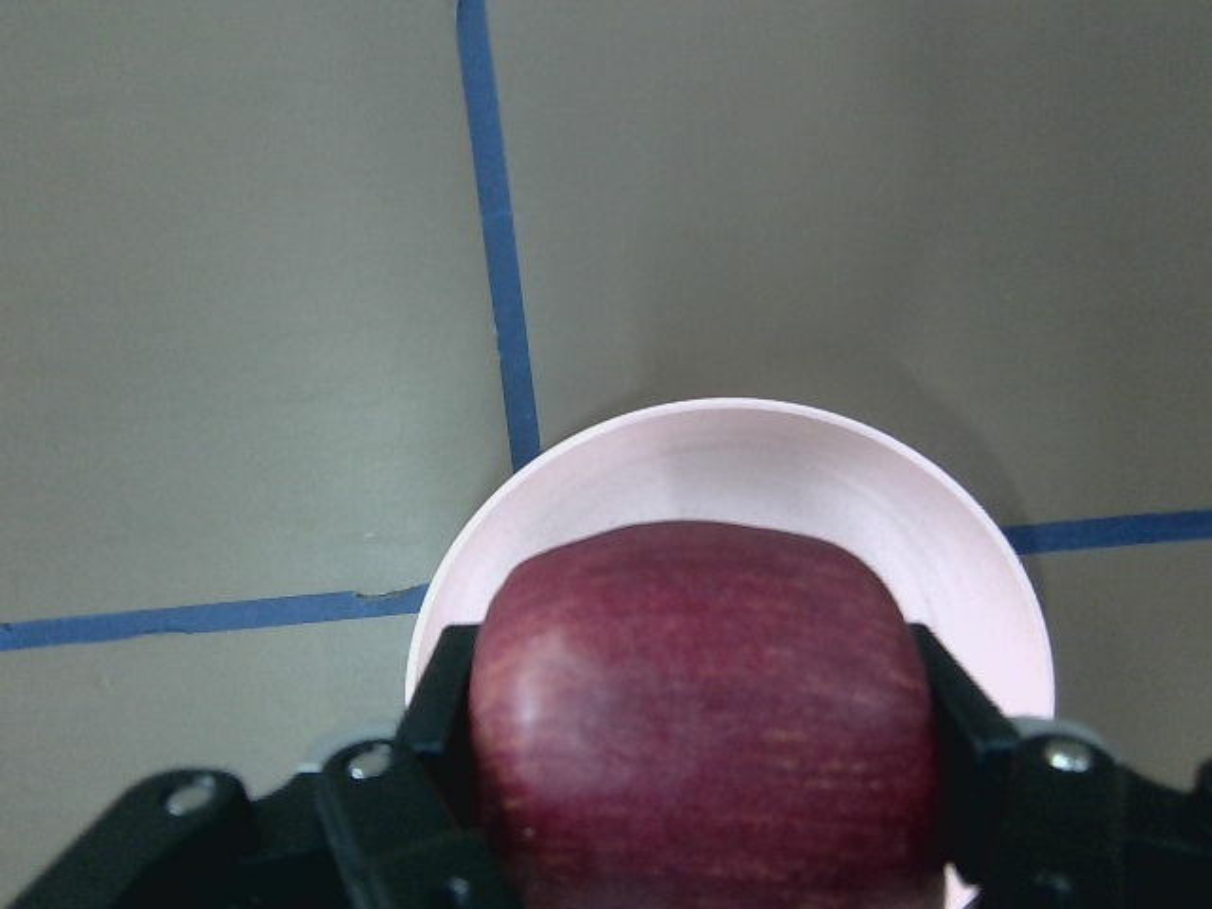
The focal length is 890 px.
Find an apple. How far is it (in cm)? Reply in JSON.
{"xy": [705, 724], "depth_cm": 12.0}
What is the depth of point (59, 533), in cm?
30.1
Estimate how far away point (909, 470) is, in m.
0.26
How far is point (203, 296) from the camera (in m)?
0.29
